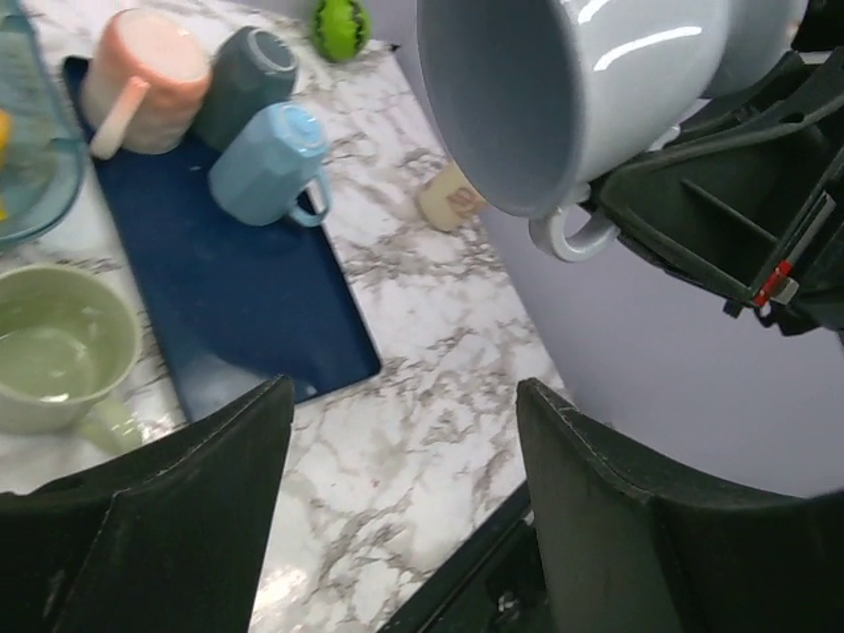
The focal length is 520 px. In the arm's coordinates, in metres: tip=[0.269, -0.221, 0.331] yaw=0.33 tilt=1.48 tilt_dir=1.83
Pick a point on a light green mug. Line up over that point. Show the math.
Light green mug: pixel (69, 332)
Where the gripper would land: (113, 541)
Offset right in the picture: about -0.074 m
Offset up in the picture: about 0.127 m
Picture right, in the arm's axes = (cos(yaw), sin(yaw)) = (cos(0.33), sin(0.33)) = (0.946, 0.324)
Picture up, in the arm's axes = (-sin(yaw), cos(yaw)) = (-0.324, 0.946)
Move = offset right * picture right + offset up * picture up = -0.074 * (0.946, 0.324) + 0.127 * (-0.324, 0.946) = (-0.111, 0.096) m
Target = tip + move = (0.269, -0.221) + (-0.111, 0.096) = (0.158, -0.125) m
Length of the move = sqrt((-0.111)^2 + 0.096^2) = 0.147 m
Lined up to begin with (within 0.02 m)? 0.147 >= 0.02, so no
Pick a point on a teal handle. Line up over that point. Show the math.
Teal handle: pixel (300, 216)
Where the gripper would land: (113, 541)
Offset right in the picture: about 0.076 m
Offset up in the picture: about 0.334 m
Picture right, in the arm's axes = (cos(yaw), sin(yaw)) = (cos(0.33), sin(0.33)) = (0.946, 0.324)
Picture up, in the arm's axes = (-sin(yaw), cos(yaw)) = (-0.324, 0.946)
Move = offset right * picture right + offset up * picture up = 0.076 * (0.946, 0.324) + 0.334 * (-0.324, 0.946) = (-0.036, 0.341) m
Target = tip + move = (0.269, -0.221) + (-0.036, 0.341) = (0.233, 0.120) m
Length of the move = sqrt((-0.036)^2 + 0.341^2) = 0.343 m
Lined up to begin with (within 0.02 m)? 0.343 >= 0.02, so no
